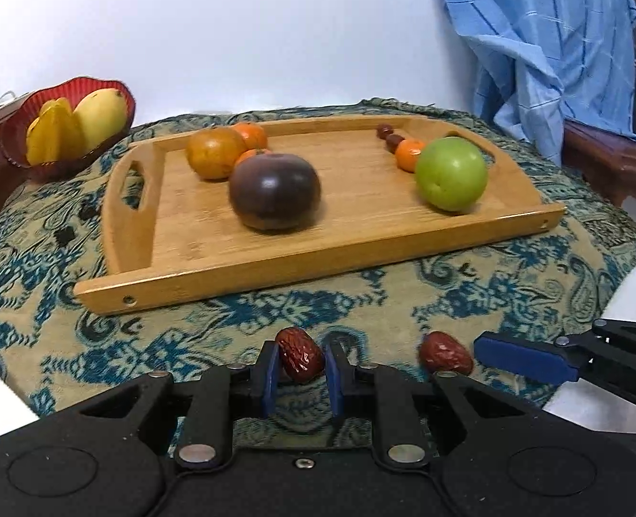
> depth of the red bowl at (19, 125) relative to the green apple at (452, 180), how much more
Answer in a sentence.
The offset in depth of the red bowl at (19, 125) relative to the green apple at (452, 180) is 0.125 m.
> depth of the dark purple fruit at (275, 192) relative to the tray at (191, 278), how much more
Answer in a sentence.
The offset in depth of the dark purple fruit at (275, 192) relative to the tray at (191, 278) is 0.033 m.
> depth of the brownish-orange fruit at (215, 152) relative to the paisley cloth at (19, 307), how much more
Answer in a sentence.
The offset in depth of the brownish-orange fruit at (215, 152) relative to the paisley cloth at (19, 307) is 0.094 m.
> depth of point (348, 322) relative to point (67, 516), how much more
Answer in a sentence.
The offset in depth of point (348, 322) relative to point (67, 516) is 0.169 m.
> Point (467, 252) vs point (368, 248): how much deeper into the scene is the first? Answer in a sentence.
Along the optical axis, point (467, 252) lies beyond point (368, 248) by 0.034 m.
